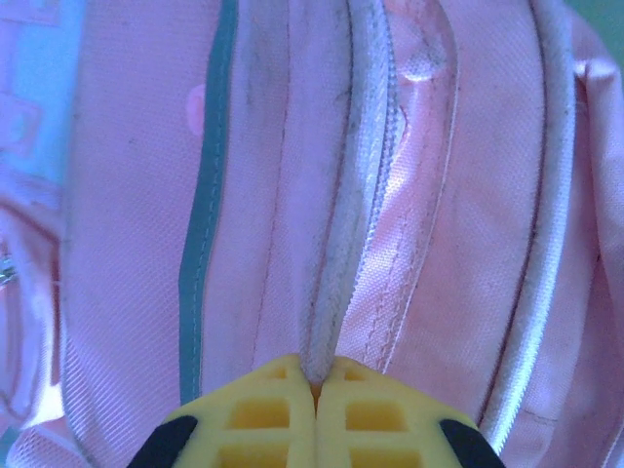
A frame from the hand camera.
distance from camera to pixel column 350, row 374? 80 mm, roughly.
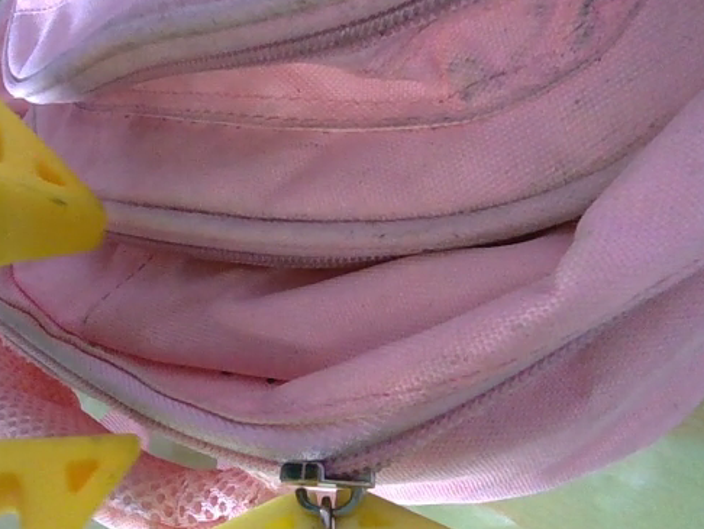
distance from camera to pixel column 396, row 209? 95 mm, roughly.
